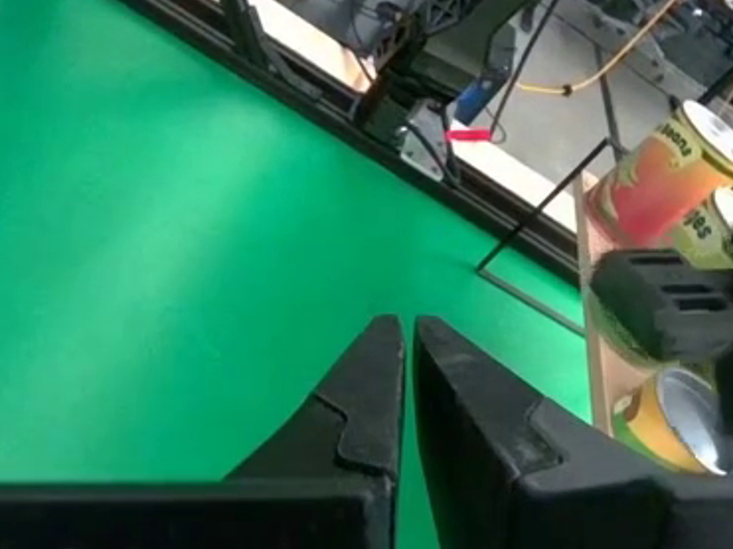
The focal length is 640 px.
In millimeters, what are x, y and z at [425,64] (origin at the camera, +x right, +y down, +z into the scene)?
(53, -188, 569)

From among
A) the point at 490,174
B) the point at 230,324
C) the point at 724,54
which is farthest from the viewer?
the point at 724,54

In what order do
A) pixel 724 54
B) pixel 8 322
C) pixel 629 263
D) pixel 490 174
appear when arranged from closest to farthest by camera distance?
pixel 629 263
pixel 8 322
pixel 490 174
pixel 724 54

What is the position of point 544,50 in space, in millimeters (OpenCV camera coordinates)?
(1068, -1349, 3816)

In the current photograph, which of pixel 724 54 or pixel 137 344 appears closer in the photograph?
pixel 137 344

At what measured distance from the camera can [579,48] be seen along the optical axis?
4186 mm

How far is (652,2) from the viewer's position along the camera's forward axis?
12.596 feet

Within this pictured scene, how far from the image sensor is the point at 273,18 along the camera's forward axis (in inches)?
28.33

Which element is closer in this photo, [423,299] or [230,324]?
[230,324]

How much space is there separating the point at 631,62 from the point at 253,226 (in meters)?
4.280

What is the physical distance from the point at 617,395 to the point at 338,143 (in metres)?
0.382

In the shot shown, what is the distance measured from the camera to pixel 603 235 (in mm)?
477

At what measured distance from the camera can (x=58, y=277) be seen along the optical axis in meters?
0.397

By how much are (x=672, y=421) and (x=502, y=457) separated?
11.84 inches

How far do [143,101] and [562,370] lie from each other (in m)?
0.445

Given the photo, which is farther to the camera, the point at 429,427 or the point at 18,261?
the point at 18,261

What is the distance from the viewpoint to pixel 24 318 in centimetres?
37.1

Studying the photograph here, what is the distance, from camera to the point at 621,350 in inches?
15.14

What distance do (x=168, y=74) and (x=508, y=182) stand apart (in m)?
0.393

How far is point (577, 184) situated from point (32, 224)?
40.6cm

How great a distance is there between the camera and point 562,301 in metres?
0.676

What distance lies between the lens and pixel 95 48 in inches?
21.41

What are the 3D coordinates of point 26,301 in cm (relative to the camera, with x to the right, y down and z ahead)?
(-20.1, 1.6, 37.8)
